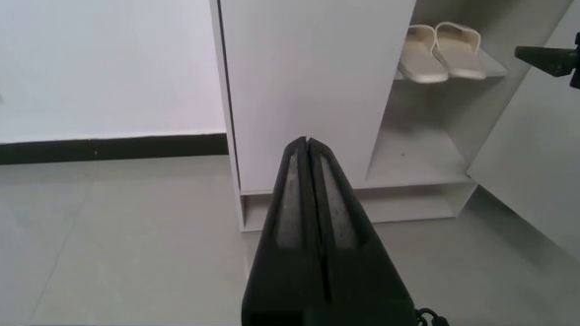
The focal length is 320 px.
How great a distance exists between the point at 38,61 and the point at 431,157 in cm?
72.3

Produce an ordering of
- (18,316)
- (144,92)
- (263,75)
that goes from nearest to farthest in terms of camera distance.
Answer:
(263,75)
(18,316)
(144,92)

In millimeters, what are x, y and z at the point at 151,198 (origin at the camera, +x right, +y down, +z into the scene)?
(-282, 72, 643)

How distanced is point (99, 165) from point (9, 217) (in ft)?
0.598

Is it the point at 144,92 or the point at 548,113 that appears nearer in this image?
the point at 548,113

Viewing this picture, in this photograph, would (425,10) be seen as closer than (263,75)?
No

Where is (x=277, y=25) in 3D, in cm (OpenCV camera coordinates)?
(-1.4, -14.6, 33.8)

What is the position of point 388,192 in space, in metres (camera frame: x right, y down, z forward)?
(0.197, 0.060, 0.656)

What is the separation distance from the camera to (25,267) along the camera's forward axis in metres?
0.537

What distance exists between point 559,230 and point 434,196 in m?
0.223

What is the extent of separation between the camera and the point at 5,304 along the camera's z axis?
0.496m

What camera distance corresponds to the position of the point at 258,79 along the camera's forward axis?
0.378m

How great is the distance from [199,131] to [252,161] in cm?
27.0

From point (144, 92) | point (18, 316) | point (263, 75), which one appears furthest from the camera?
point (144, 92)

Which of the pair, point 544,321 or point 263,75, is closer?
point 263,75

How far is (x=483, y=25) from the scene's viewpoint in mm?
519

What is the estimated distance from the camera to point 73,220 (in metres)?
0.603

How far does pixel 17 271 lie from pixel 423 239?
727 mm

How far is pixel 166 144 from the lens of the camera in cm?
69.3

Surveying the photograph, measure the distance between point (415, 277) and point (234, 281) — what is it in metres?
0.313

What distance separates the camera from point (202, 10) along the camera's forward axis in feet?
1.740

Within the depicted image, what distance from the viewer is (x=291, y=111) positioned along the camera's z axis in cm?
41.9

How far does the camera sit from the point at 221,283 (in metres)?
0.537
